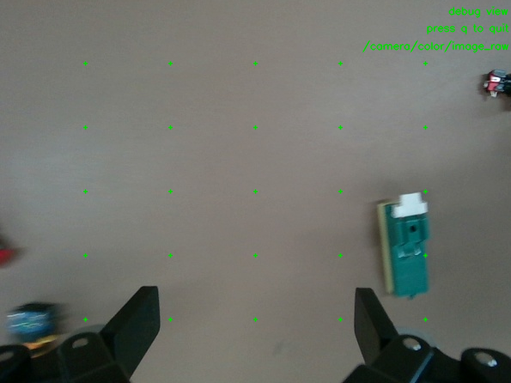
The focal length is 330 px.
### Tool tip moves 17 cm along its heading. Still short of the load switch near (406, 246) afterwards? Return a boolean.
true

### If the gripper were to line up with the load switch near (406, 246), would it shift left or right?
right

